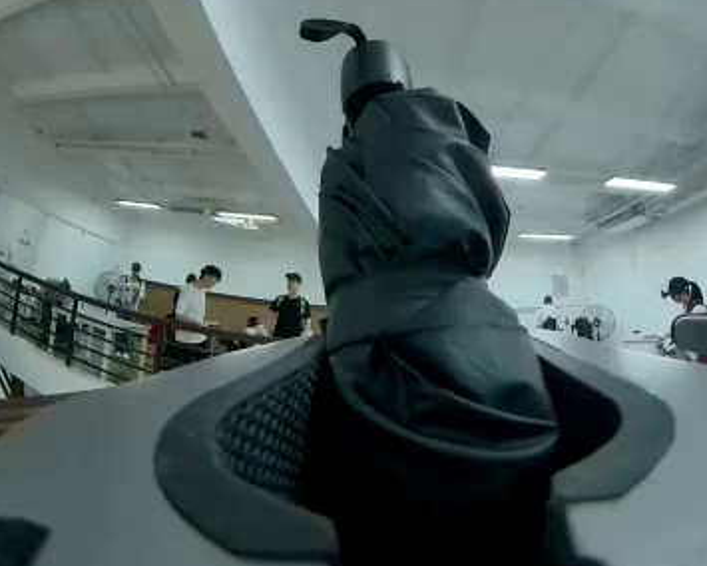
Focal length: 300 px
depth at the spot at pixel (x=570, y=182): 4122 millimetres
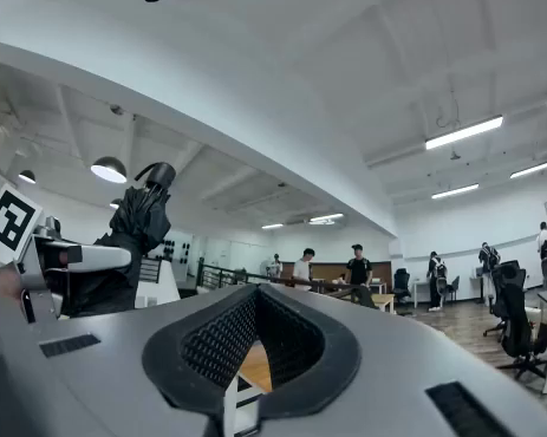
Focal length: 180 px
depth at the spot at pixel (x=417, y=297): 4691 millimetres
